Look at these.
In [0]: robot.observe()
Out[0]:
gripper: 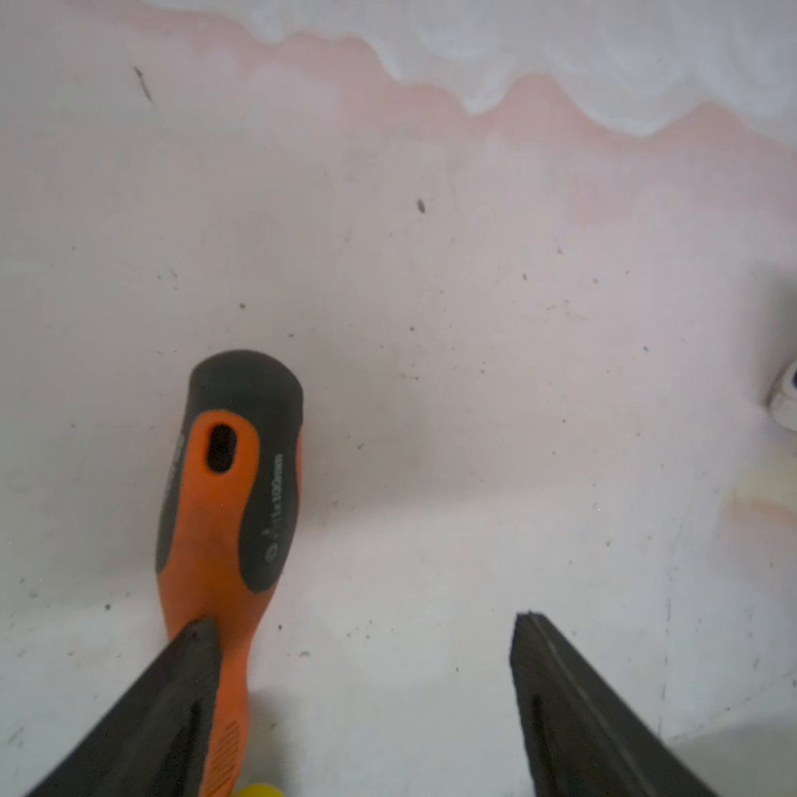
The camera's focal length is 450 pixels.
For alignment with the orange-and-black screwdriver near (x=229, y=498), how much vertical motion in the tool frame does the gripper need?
Up 31 millimetres.
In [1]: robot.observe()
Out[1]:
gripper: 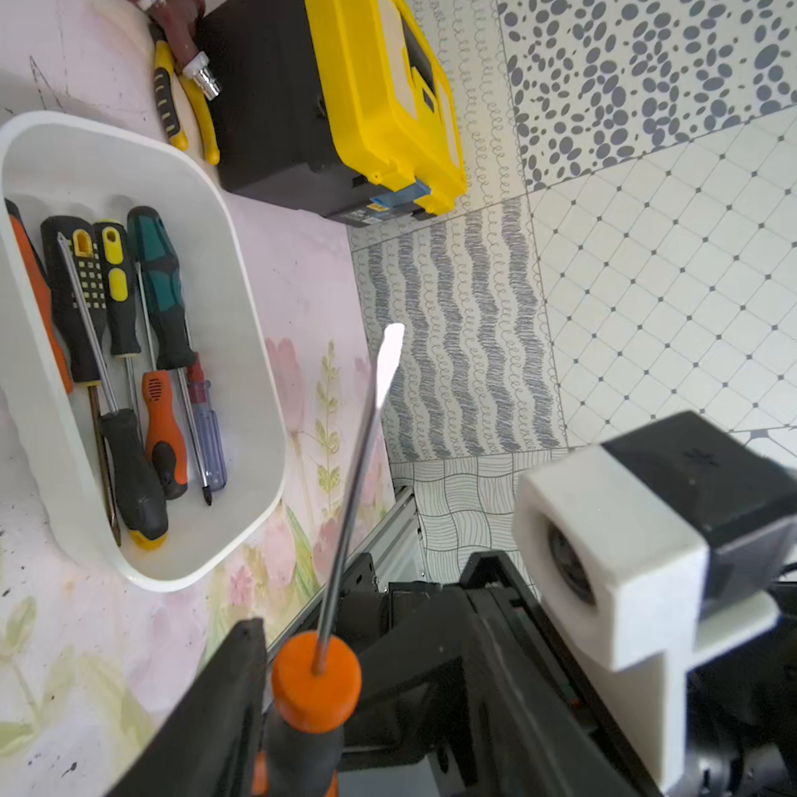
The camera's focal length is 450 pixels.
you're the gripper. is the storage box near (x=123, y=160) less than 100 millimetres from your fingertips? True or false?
False.
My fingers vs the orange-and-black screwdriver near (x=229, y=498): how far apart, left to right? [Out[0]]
Left 27 millimetres.
